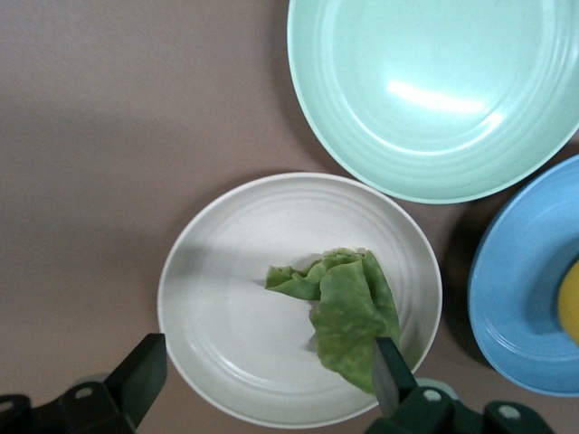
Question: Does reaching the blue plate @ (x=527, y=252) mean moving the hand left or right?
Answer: right

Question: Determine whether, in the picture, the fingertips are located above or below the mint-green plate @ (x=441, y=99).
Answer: below

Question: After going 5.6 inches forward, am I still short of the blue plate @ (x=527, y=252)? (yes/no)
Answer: no

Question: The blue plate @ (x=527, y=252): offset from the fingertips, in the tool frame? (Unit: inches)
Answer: right 7.5, up 1.1 and forward 4.1

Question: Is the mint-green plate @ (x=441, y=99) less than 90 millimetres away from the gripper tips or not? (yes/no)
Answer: no

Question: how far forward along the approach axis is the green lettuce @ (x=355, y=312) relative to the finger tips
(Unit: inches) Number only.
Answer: 3.4

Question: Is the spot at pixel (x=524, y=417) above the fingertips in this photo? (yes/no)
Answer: no

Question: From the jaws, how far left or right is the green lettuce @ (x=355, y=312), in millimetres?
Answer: right 55

